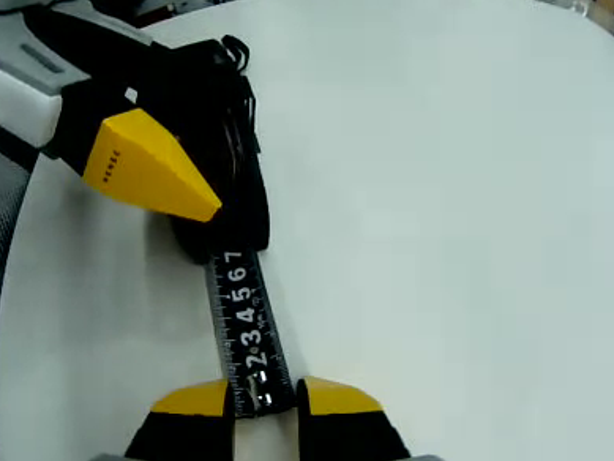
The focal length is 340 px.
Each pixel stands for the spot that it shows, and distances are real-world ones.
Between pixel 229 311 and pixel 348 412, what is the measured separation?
0.217ft

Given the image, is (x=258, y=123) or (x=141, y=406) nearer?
(x=141, y=406)

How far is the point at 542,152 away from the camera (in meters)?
0.199

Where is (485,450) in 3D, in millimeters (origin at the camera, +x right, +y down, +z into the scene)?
(79, 92, 103)

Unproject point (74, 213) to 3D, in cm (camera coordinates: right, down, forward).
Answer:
(-15.3, -1.1, 18.2)

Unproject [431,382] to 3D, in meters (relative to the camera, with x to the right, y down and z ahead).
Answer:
(0.054, 0.063, 0.123)

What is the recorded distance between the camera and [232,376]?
0.110 meters

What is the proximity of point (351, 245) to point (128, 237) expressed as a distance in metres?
0.122

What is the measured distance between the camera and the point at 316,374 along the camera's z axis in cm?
12.8

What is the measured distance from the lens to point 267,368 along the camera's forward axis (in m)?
0.112

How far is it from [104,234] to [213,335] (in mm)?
96

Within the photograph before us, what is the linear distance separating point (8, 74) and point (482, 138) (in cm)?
26.1

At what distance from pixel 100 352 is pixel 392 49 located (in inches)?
13.07

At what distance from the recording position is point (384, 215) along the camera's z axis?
172 mm

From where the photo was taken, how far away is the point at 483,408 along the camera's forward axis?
0.375ft

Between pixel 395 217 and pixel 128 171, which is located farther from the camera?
pixel 395 217

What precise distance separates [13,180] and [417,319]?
0.313 meters

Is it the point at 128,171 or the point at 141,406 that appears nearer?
the point at 128,171

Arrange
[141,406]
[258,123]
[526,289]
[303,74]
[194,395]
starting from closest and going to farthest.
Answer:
[194,395], [141,406], [526,289], [258,123], [303,74]

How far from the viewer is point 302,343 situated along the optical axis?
136 millimetres

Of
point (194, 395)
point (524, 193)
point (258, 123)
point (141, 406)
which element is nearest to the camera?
point (194, 395)

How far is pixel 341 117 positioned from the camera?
0.219 meters

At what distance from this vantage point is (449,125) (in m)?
0.213
